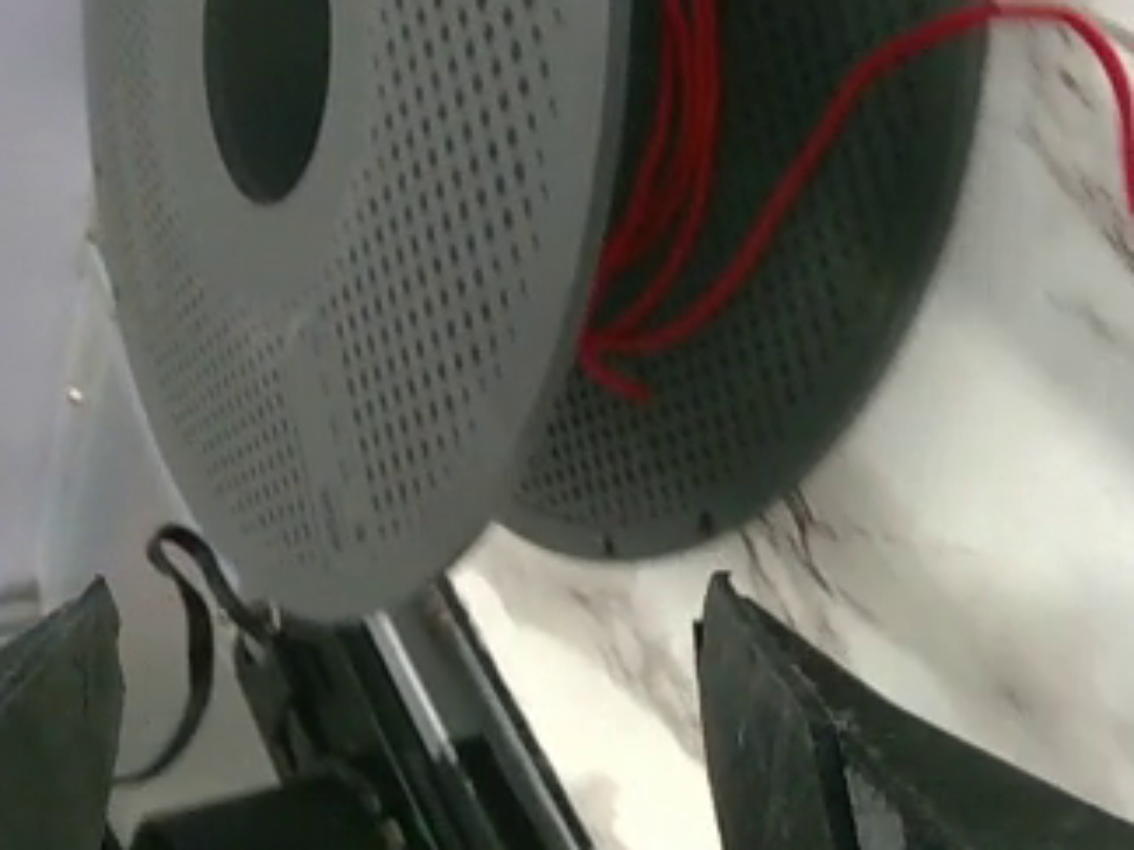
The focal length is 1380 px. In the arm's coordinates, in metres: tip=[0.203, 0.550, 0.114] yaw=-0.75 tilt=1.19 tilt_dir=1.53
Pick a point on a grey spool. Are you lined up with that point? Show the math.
Grey spool: at (358, 1)
Going straight down, the gripper lands at: (982, 547)
Gap right in the picture ≈ -0.055 m
Gap up in the picture ≈ 0.080 m
Picture right, in the arm's axes = (cos(yaw), sin(yaw)) = (cos(-0.75), sin(-0.75)) = (0.732, -0.682)
Picture up, in the arm's axes = (-sin(yaw), cos(yaw)) = (0.682, 0.732)
Move = gap right × picture right + gap up × picture up = -0.055 × (0.732, -0.682) + 0.080 × (0.682, 0.732) = (0.014, 0.096) m
New position = tip + move = (0.203, 0.550) + (0.014, 0.096) = (0.217, 0.646) m
Length of the move = √(0.014² + 0.096²) = 0.097 m
Lined up (within 0.02 m)? 0.097 ≥ 0.02, so no
